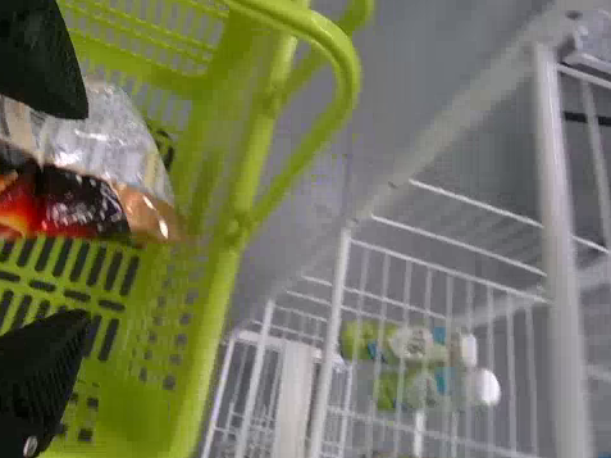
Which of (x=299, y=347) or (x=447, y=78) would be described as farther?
(x=447, y=78)

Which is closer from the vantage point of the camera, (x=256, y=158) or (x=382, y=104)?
(x=256, y=158)

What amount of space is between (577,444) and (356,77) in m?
0.15

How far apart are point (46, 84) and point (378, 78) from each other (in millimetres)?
1578

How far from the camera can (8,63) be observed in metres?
0.12

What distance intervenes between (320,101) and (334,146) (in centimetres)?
15.9

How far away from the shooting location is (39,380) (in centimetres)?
13.0

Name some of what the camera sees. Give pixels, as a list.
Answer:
- clear-and-red snack bag (14, 196)

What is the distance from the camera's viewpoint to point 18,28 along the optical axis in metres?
0.12

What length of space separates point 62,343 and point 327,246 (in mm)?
423

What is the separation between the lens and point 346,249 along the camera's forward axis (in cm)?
51.5

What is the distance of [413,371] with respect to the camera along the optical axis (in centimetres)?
70.2

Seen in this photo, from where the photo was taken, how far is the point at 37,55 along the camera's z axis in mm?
125

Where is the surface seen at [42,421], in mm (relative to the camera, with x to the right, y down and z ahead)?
(-71, 52, 134)

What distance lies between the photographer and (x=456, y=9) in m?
1.89

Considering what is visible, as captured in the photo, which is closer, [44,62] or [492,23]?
[44,62]

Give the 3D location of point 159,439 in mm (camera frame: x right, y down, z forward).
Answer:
(-75, 109, 259)

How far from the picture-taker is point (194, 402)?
0.25m
